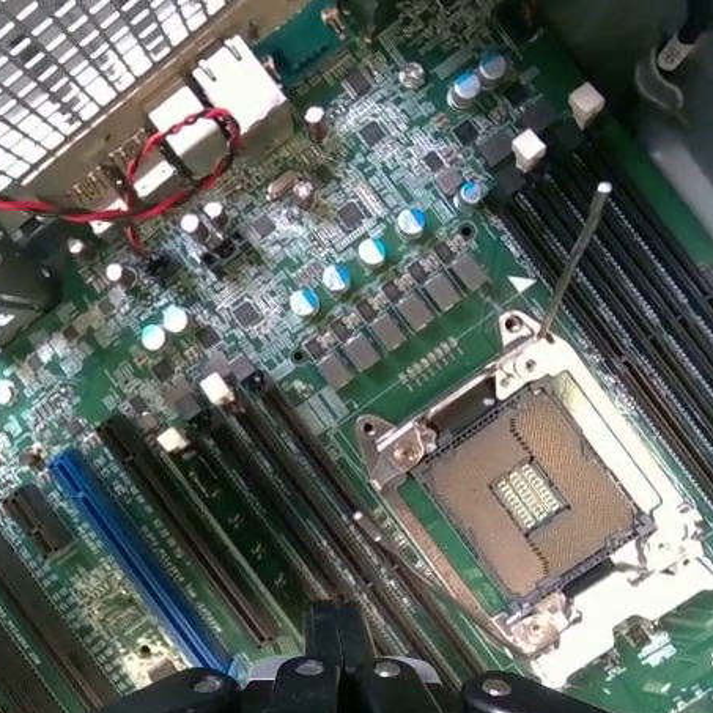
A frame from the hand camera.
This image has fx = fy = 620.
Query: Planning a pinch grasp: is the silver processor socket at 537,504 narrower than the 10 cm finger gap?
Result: yes
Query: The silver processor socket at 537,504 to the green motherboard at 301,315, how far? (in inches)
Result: 3.8 in
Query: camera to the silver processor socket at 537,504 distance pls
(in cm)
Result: 19.9 cm
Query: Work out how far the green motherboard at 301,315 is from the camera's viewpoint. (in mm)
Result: 195 mm
